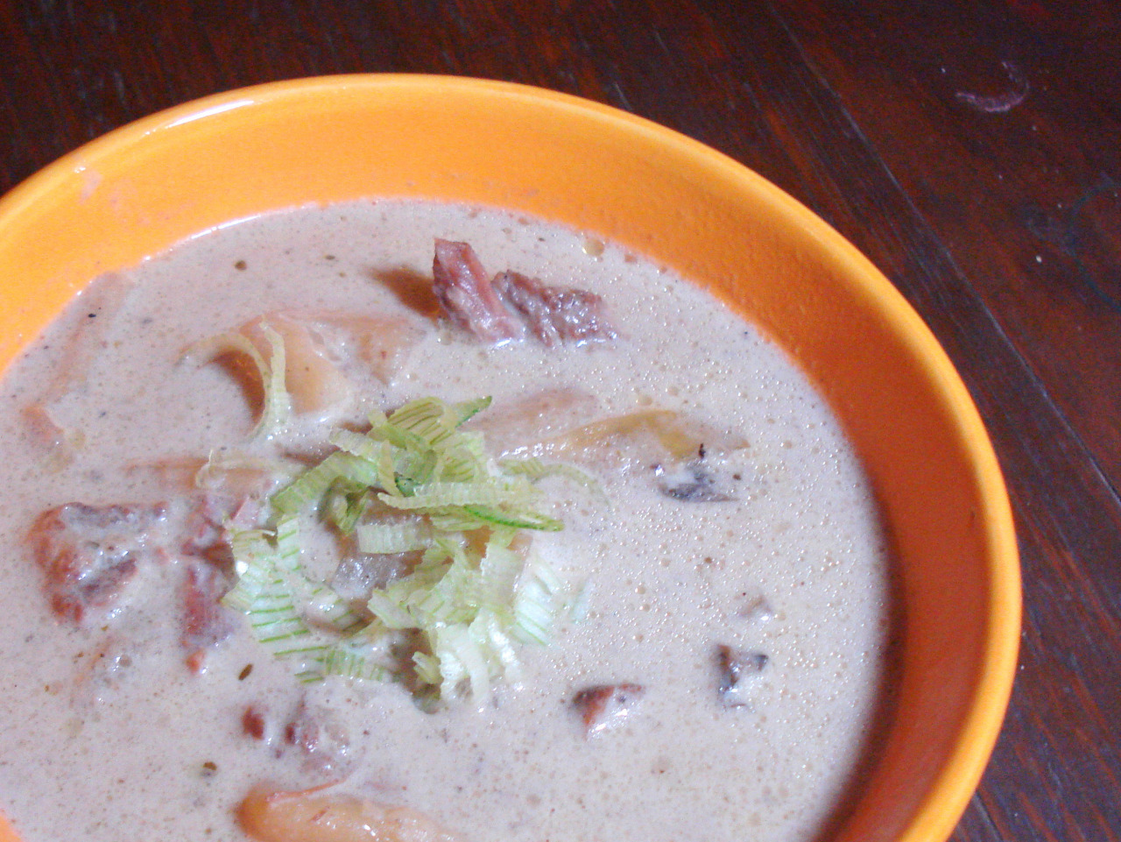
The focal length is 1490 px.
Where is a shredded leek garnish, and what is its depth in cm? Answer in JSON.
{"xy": [426, 522], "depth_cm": 21.4}
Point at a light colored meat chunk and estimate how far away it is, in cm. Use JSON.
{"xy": [93, 553], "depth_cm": 21.3}
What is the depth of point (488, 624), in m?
0.210
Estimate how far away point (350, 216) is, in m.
0.265
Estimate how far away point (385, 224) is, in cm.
26.5
